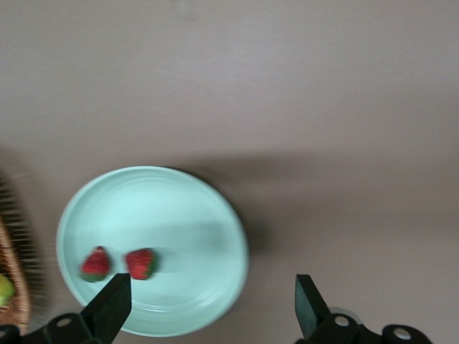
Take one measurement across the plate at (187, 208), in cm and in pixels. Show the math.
Real size ≈ 20.1 cm
Edges: (57, 251), (247, 251)
Size in the image = 247 − 57 = 190 px
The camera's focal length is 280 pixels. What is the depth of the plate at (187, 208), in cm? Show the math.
Distance from the camera = focal length × real size / size in the image = 280 × 20.1 / 190 = 29.6 cm
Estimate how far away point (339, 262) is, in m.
0.315
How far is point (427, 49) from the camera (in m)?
0.262
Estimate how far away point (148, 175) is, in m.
0.284
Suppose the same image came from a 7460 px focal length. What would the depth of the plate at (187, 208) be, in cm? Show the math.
Distance from the camera = focal length × real size / size in the image = 7460 × 20.1 / 190 = 789.2 cm
